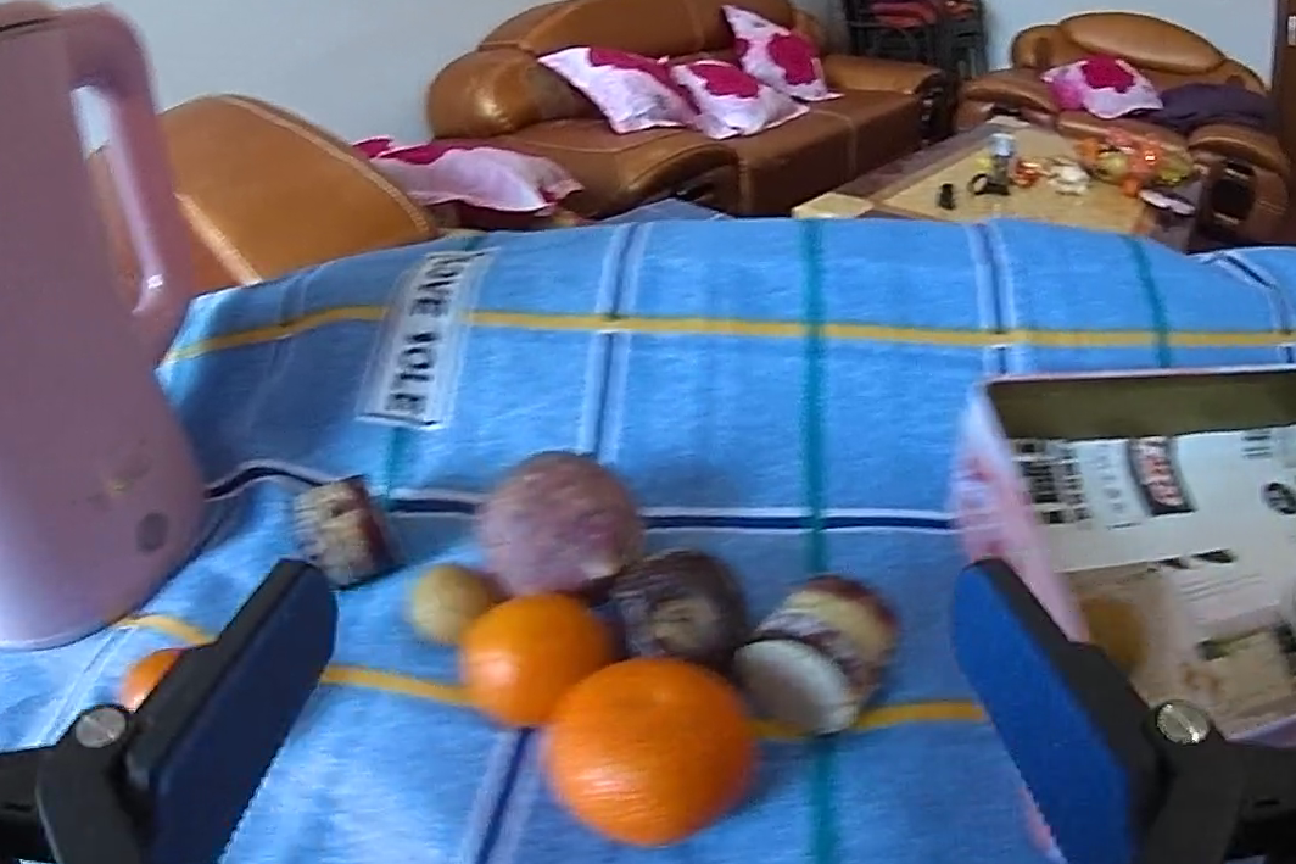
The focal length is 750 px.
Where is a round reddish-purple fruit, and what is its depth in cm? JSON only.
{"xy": [558, 524], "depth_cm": 19.9}
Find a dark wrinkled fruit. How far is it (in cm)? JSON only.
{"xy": [680, 603], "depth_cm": 18.8}
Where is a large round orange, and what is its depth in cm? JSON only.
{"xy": [653, 748], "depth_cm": 14.0}
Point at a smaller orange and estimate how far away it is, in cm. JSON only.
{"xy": [535, 653], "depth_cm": 17.0}
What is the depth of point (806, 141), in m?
2.262
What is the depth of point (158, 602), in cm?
21.5
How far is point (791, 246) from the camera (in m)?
0.303
